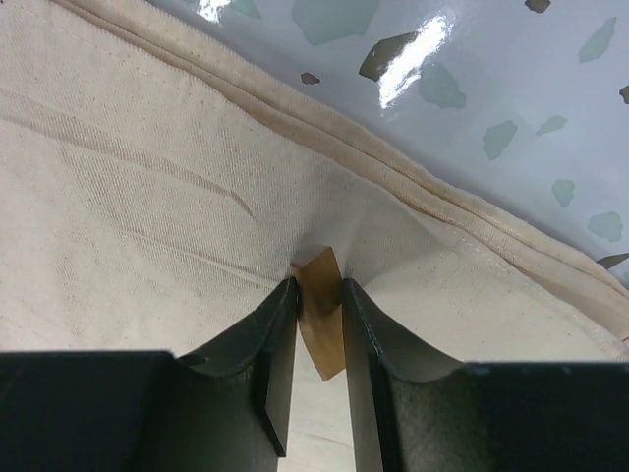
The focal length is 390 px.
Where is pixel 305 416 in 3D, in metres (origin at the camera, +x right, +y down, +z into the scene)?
(-0.009, 0.091, 0.202)

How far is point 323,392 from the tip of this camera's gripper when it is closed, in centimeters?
6.8

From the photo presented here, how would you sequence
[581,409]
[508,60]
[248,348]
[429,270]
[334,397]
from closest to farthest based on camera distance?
[581,409] → [248,348] → [508,60] → [429,270] → [334,397]

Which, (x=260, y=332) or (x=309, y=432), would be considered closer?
(x=260, y=332)

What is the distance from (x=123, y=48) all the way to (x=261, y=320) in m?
0.078

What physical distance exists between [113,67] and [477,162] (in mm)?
107

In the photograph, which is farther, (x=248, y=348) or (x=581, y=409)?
(x=248, y=348)

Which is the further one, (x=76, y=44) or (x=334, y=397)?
(x=334, y=397)

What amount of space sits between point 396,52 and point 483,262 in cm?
8.0

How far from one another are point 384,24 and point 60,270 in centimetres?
13.7

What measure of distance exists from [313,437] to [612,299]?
16.1cm

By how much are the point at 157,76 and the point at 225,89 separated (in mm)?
18

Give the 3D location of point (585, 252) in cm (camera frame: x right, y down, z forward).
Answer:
(9.8, 0.4, 14.2)

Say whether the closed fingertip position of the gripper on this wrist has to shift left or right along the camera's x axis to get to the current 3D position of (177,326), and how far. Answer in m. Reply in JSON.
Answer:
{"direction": "left", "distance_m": 0.058}

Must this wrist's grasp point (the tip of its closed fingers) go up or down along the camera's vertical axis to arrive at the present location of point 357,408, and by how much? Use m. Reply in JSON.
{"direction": "down", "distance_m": 0.024}

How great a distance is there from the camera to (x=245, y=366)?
0.220ft

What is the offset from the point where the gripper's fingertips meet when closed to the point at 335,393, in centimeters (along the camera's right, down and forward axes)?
(0.8, 5.7, 4.0)

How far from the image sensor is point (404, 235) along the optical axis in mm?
134

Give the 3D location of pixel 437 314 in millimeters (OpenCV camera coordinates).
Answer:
(47, 29, 157)

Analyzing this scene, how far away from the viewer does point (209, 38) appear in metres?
0.097

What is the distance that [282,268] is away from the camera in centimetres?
14.2

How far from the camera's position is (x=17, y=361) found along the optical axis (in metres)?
0.034

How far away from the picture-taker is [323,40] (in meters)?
0.098

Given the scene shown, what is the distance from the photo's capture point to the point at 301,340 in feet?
0.540

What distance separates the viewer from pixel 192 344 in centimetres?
16.6

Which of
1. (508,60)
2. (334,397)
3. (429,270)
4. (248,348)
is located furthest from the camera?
(334,397)

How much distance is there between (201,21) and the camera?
0.095 m
